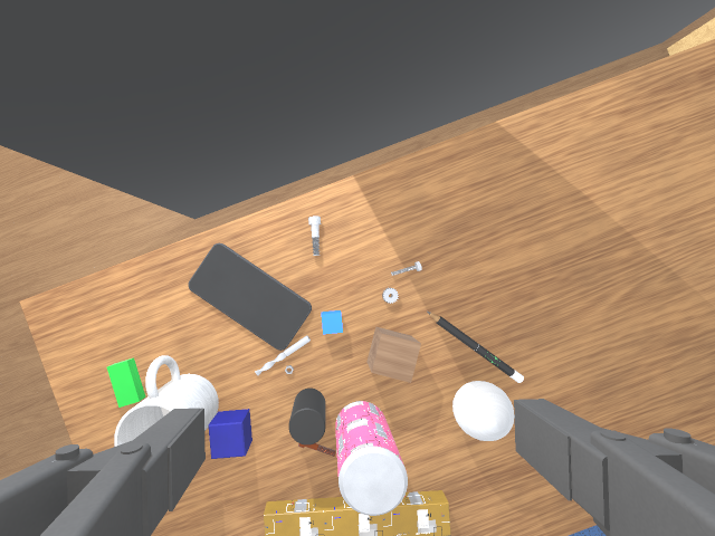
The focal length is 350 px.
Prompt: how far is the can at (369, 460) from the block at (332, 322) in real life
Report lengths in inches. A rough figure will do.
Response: around 6 inches

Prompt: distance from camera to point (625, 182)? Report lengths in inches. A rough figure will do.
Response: around 19 inches

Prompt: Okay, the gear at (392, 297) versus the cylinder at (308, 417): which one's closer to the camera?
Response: the cylinder

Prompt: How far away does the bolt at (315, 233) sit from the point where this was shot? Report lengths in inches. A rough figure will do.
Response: around 17 inches

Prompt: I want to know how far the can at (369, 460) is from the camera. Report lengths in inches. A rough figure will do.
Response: around 13 inches

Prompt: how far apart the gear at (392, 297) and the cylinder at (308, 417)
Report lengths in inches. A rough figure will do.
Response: around 7 inches

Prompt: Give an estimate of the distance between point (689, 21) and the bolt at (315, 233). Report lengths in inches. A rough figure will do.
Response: around 66 inches

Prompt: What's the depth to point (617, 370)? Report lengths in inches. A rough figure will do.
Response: around 19 inches

